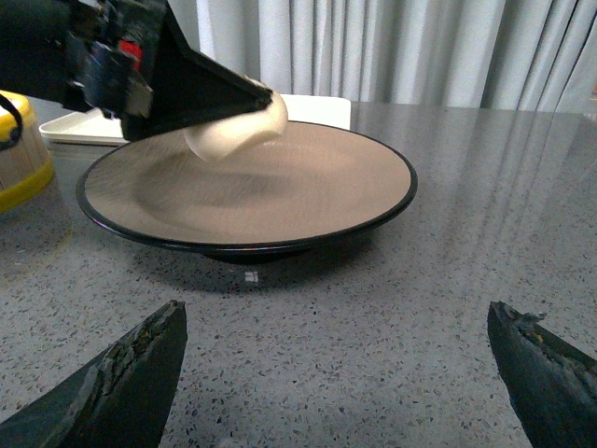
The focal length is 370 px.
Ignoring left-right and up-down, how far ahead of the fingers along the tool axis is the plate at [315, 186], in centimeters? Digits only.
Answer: 19.7
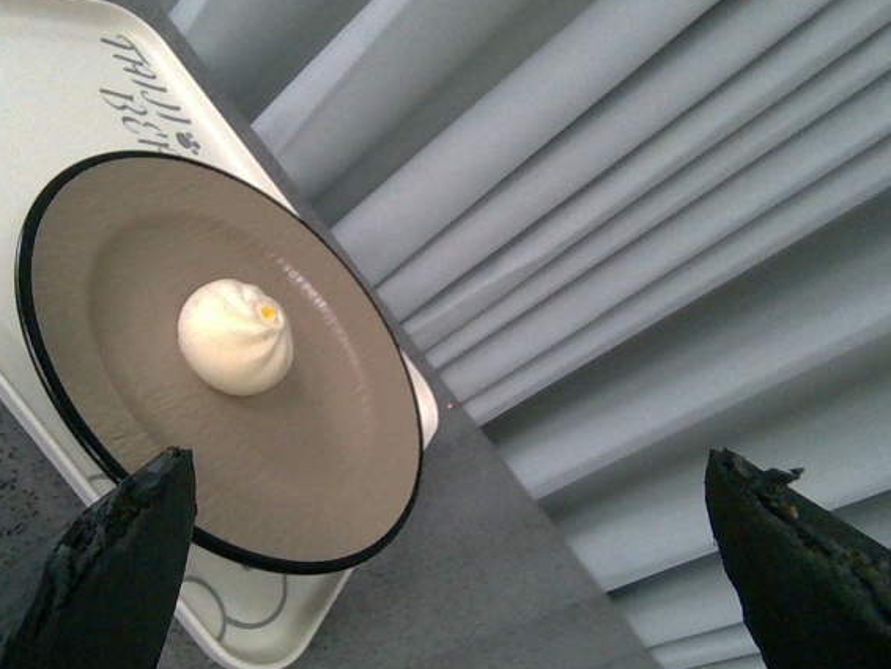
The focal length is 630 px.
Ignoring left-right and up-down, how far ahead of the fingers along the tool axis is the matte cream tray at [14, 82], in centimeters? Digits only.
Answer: 29.8
